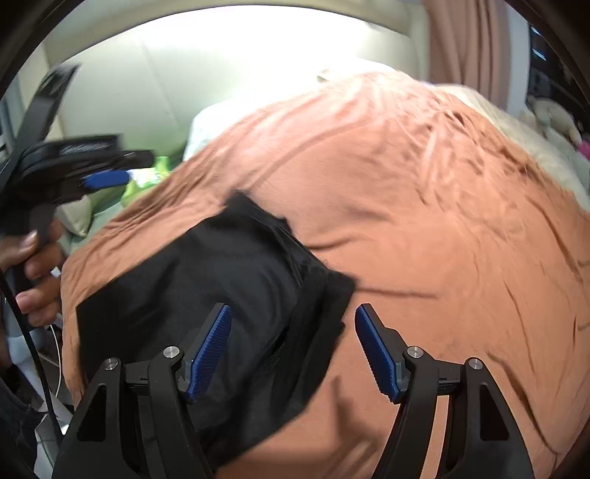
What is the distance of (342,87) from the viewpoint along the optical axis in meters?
0.39

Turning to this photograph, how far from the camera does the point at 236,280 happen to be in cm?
20.5

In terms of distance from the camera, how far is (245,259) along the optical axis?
0.723 ft

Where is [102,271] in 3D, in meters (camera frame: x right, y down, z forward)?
(-0.217, 0.023, 0.206)

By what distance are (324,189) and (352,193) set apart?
0.124ft

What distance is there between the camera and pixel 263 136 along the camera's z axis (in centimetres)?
32.0

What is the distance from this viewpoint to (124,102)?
37.8 centimetres

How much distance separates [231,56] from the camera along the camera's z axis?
49.3 centimetres

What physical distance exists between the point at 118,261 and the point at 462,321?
14.54 inches

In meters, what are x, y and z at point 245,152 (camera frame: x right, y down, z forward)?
(-0.065, -0.140, 0.310)

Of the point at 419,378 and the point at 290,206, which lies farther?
the point at 290,206

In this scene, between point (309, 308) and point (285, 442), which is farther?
point (309, 308)

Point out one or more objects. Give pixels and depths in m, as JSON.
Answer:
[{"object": "orange blanket", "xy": [424, 221], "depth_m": 0.272}, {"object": "small black garment", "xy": [221, 287], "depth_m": 0.200}]

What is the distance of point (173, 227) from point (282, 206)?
0.440 ft

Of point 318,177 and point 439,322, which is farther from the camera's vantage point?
point 318,177

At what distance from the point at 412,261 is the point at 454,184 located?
198 mm

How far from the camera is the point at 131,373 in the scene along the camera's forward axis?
6.3cm

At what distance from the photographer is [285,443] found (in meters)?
0.12
